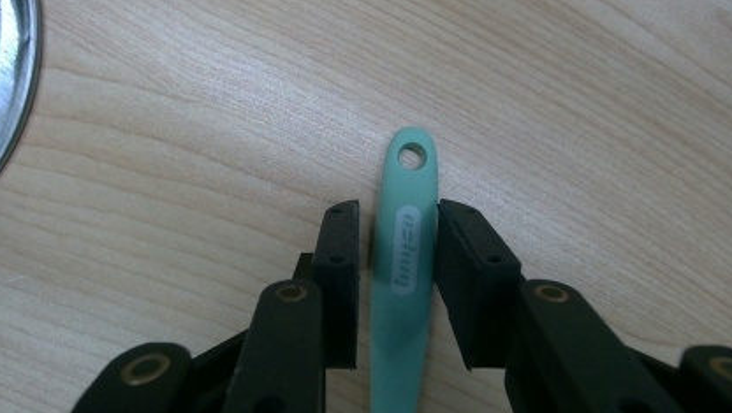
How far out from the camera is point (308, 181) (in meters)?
0.114

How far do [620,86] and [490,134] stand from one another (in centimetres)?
4.3

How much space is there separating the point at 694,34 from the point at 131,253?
18.2 cm

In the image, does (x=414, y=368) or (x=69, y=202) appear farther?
(x=69, y=202)

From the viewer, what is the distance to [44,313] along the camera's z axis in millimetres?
113

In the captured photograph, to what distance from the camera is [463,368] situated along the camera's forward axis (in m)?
0.116

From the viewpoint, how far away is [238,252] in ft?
0.374

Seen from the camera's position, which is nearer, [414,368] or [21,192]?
[414,368]

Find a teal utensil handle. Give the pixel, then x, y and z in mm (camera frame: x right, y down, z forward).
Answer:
(409, 260), at (10, 13, 90)

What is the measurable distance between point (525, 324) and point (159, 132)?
10.9 cm

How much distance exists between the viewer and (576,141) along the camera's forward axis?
0.115 metres

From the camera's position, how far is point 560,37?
0.115m

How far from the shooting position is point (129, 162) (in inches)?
4.46

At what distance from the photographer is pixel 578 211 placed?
0.380 feet

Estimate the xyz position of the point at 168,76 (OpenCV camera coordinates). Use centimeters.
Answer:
(-5.9, -3.9, 11.3)

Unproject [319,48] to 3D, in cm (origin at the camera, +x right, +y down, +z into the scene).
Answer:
(-1.4, -4.7, 11.4)

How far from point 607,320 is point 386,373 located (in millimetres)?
74
